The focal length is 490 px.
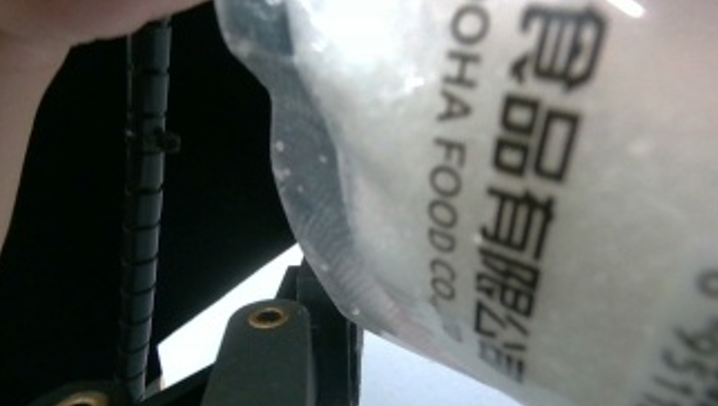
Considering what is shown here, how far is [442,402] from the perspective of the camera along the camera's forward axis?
9.90 inches

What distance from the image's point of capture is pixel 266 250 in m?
0.431

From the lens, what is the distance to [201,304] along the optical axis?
422mm

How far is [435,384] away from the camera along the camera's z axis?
26.1cm

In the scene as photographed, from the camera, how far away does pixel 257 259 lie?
0.431m

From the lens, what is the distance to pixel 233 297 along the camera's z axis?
40.5cm
